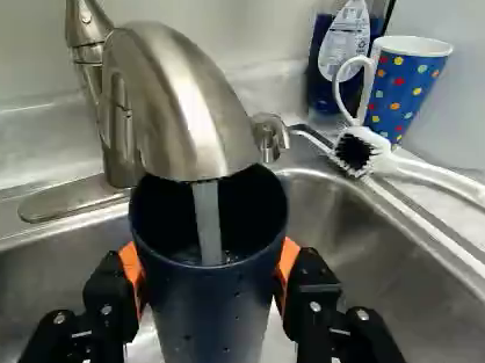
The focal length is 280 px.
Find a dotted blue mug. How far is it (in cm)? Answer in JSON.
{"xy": [405, 82], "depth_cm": 34.5}
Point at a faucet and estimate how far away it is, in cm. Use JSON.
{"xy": [174, 113], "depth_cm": 11.3}
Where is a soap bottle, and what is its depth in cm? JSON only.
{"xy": [346, 36], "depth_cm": 38.7}
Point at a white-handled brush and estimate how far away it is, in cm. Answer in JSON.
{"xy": [460, 183], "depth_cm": 33.9}
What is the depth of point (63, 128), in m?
0.375
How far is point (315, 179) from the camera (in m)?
0.392
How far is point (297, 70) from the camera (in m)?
0.463
